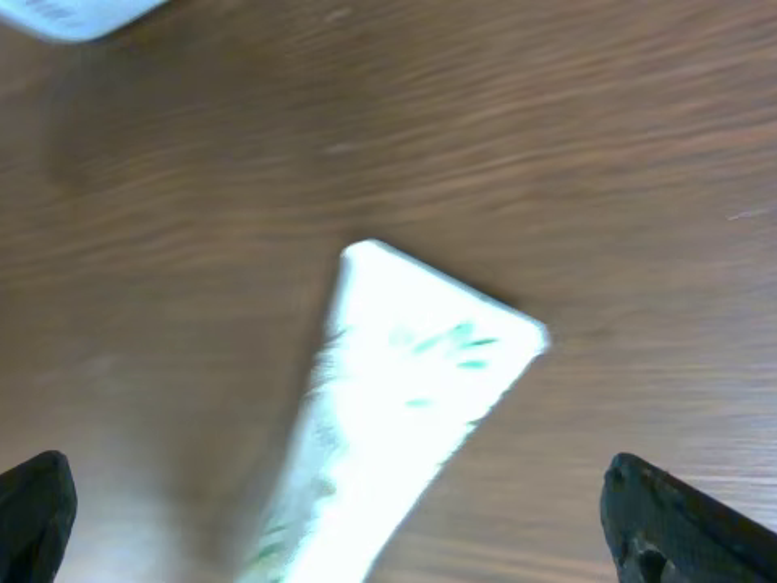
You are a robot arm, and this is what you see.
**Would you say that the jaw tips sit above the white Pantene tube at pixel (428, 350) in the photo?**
No.

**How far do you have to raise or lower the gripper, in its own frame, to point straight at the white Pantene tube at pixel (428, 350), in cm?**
Go 3.8 centimetres down.

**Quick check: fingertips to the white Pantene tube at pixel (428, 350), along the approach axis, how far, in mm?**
About 109 millimetres.

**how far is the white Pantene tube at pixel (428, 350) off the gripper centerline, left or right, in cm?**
Estimate: 3.8 centimetres right.

